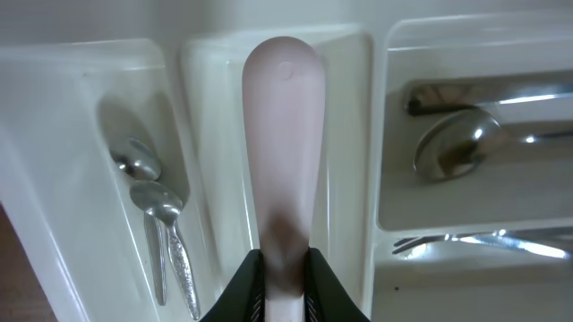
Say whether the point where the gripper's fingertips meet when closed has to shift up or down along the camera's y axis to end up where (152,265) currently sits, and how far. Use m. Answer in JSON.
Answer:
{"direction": "down", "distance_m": 0.043}

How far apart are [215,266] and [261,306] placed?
0.132 m

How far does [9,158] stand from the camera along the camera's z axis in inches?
5.27

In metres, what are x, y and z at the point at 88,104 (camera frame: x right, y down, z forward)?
(-0.117, -0.034, 0.169)

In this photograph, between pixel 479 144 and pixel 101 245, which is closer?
pixel 479 144

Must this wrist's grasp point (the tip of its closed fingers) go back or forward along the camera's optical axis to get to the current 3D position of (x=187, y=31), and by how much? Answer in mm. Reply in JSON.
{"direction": "forward", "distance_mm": 20}

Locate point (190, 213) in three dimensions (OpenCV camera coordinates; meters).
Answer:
(-0.066, 0.035, 0.196)

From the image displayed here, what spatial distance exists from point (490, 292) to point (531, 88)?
0.492ft

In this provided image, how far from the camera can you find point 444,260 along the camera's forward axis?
0.211 m

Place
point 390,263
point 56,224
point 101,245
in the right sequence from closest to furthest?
point 56,224 → point 101,245 → point 390,263

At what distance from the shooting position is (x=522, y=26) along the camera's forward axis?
154 mm

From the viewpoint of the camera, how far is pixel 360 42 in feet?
0.389

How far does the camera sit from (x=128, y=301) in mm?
210

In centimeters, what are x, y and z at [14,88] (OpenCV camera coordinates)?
(-12.7, -3.4, 13.4)

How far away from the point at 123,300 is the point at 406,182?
0.690 feet

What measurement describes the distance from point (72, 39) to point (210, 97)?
68mm

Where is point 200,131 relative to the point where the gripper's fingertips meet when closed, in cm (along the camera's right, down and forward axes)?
(-5.1, -5.2, 7.9)

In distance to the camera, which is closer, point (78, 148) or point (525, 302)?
point (78, 148)

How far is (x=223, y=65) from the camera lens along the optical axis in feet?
0.526

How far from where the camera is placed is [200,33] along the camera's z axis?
0.115 meters

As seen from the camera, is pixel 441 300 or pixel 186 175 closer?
pixel 186 175

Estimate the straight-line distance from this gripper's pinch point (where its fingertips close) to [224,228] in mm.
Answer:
113

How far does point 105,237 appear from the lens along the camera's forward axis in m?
0.188

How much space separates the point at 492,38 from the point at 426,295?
7.04 inches

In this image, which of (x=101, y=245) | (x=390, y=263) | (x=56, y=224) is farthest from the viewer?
(x=390, y=263)

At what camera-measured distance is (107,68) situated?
0.531 feet
